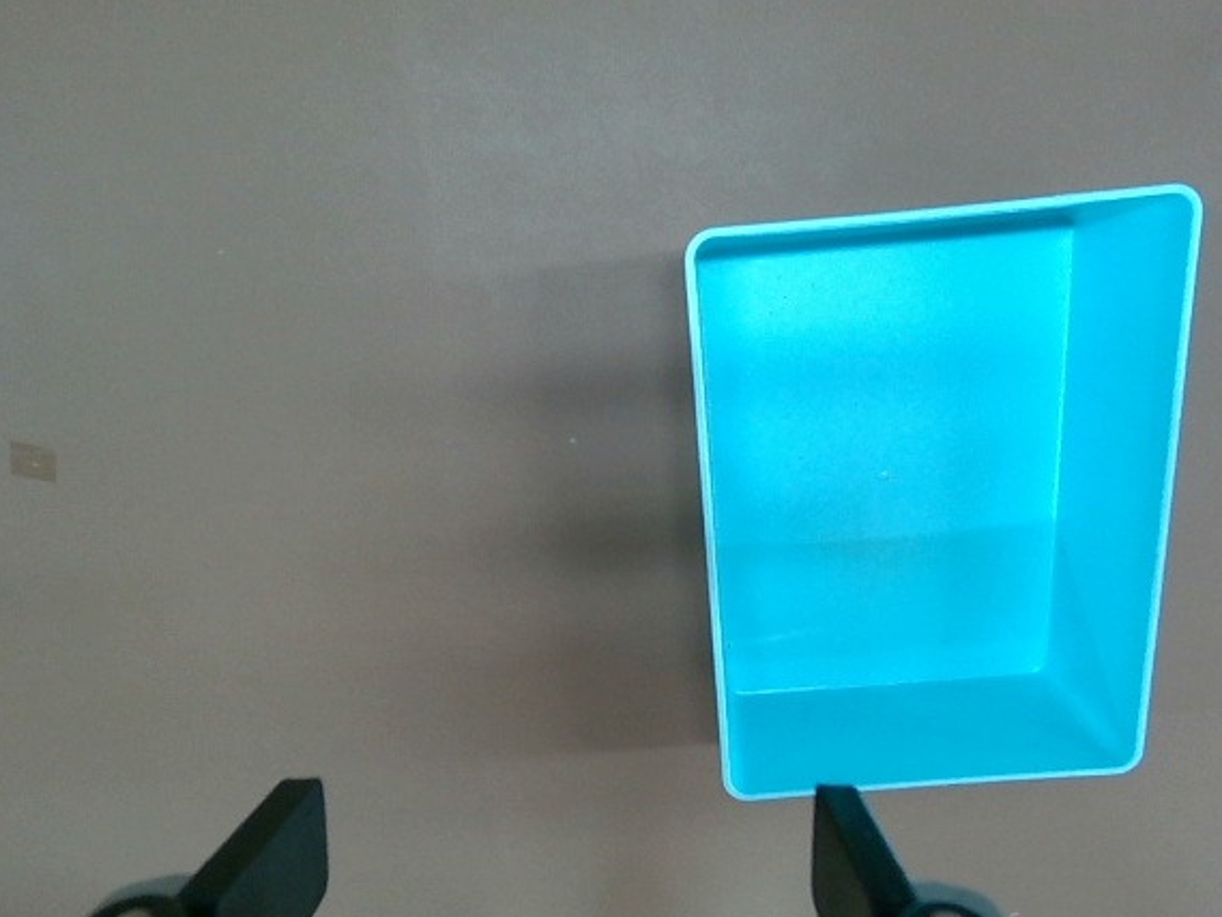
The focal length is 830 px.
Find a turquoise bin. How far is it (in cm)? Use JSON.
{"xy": [939, 391], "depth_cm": 51.0}
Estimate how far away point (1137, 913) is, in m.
0.627
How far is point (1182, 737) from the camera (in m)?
0.580
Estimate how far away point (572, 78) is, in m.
0.464
